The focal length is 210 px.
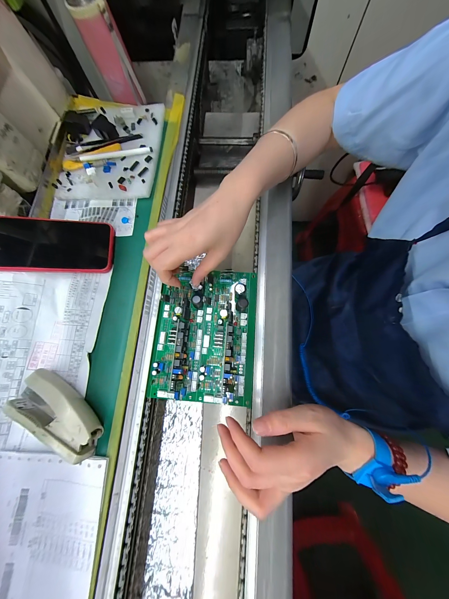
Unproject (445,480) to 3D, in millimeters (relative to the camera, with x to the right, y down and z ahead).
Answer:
(238, 195, 224)

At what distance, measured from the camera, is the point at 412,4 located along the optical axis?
0.438 meters

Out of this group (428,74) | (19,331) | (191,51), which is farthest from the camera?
(191,51)

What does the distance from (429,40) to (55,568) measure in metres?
0.623

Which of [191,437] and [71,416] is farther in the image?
[191,437]

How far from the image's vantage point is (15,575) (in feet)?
0.721

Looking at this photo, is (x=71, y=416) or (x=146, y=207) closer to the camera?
(x=71, y=416)

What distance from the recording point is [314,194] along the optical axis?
0.855 meters

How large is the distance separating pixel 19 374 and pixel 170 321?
0.201m

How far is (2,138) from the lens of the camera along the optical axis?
33.4cm

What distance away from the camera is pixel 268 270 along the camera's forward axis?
292 mm

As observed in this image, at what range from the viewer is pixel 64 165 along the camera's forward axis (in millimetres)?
339

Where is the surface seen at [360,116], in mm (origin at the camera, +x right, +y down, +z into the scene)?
(151, -203, 230)

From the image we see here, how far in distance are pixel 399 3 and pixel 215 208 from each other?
67.9 centimetres

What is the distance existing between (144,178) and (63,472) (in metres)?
0.398

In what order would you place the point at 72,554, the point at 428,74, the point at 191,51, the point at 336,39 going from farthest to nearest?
1. the point at 336,39
2. the point at 191,51
3. the point at 72,554
4. the point at 428,74

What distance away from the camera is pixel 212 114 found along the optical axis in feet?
1.691

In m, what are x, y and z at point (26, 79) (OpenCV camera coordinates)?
(-0.358, -0.398, 0.375)

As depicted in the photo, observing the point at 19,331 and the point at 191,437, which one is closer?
the point at 19,331

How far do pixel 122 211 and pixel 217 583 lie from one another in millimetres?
571

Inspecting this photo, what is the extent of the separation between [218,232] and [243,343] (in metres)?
0.145

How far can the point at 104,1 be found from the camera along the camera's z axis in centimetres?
33.0

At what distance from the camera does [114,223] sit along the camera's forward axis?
32.2 cm
